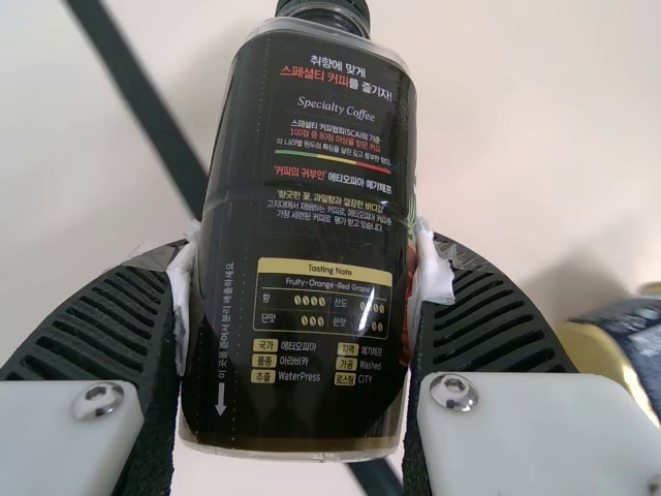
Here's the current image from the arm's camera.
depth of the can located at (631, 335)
157 millimetres
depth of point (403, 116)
107 millimetres
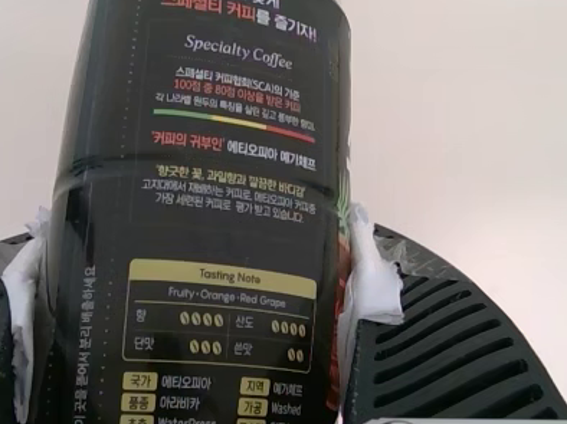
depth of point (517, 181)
232 millimetres
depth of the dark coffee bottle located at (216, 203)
91 millimetres
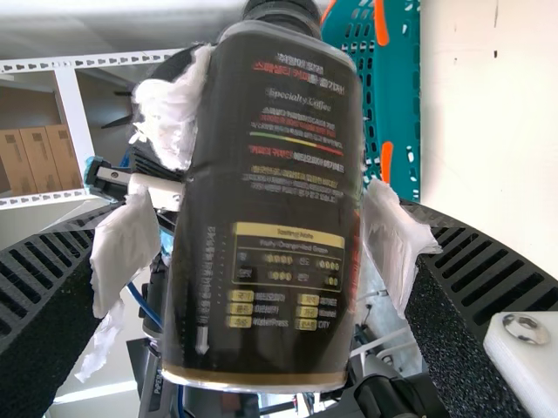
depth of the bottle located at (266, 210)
87 millimetres
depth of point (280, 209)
88 millimetres
